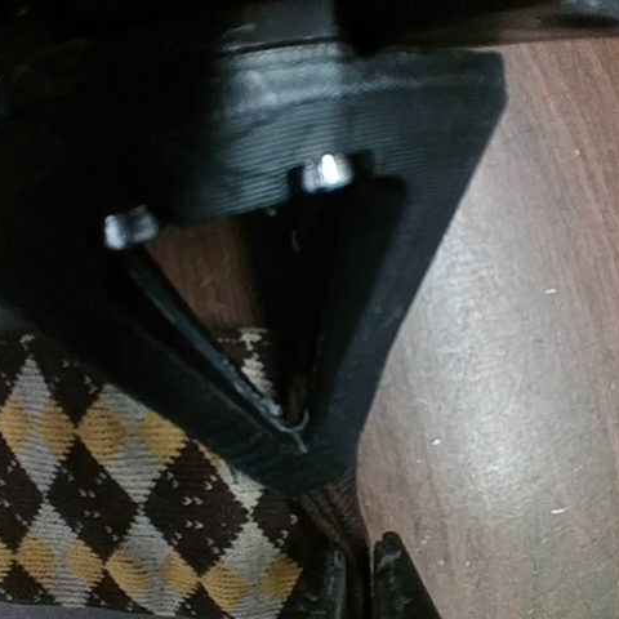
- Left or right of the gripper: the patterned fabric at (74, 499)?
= left
